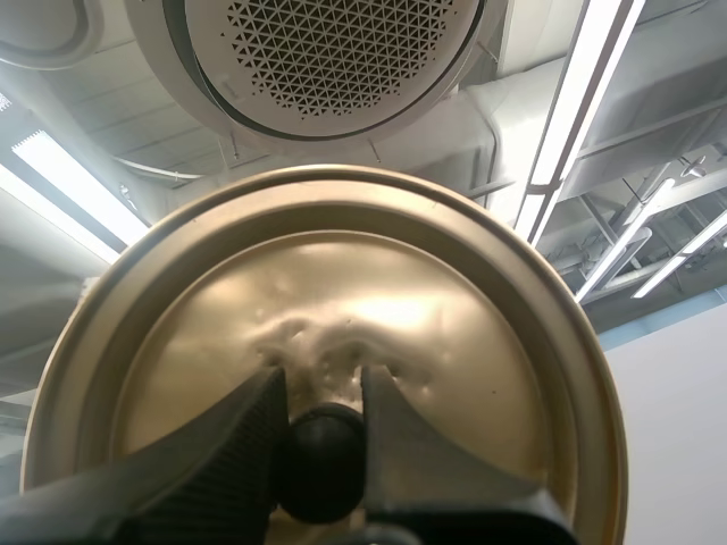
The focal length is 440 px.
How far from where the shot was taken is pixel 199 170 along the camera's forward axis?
6.886 feet

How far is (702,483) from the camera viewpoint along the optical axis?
0.51 meters

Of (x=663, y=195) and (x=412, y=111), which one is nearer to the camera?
(x=412, y=111)

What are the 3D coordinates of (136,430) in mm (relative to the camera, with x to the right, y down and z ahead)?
(-76, 52, 141)

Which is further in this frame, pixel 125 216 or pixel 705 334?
pixel 125 216

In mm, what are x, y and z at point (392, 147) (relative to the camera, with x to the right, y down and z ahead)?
(76, -452, 1610)

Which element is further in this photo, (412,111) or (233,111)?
(412,111)

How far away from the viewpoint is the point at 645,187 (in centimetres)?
248.1

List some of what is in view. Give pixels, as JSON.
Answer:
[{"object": "lid", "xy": [392, 310]}]

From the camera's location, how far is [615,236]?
109.58 inches

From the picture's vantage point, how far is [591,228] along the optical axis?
2916 millimetres

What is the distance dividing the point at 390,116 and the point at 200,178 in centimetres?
92.0

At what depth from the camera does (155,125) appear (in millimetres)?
2036

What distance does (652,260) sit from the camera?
3491 mm

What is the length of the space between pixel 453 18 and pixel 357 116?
362mm

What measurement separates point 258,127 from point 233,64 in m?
0.21

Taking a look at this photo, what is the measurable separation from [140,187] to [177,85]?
0.94 metres

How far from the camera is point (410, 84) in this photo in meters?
1.25
